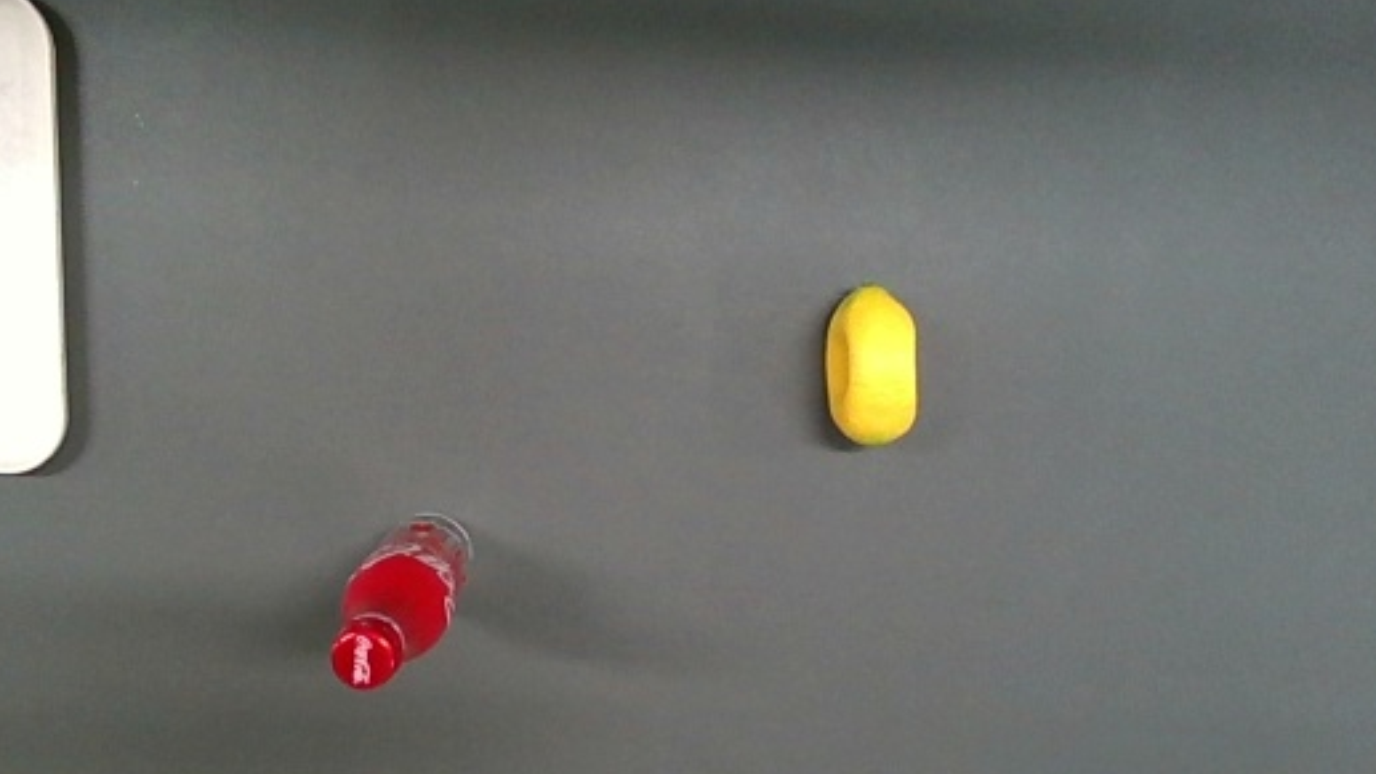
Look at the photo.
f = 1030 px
Of the red bottle and the yellow lemon, the one with the larger depth is the yellow lemon.
The span of the yellow lemon from edge to edge is 5.3 centimeters.
The physical length of the yellow lemon comes to roughly 8.8 centimeters.
